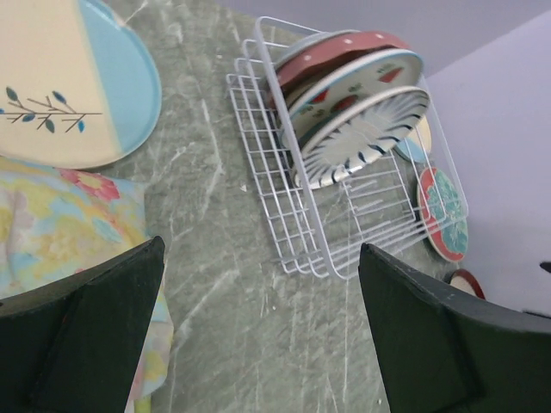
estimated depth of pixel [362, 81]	16 inches
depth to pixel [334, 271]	14 inches
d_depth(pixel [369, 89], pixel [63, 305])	14 inches
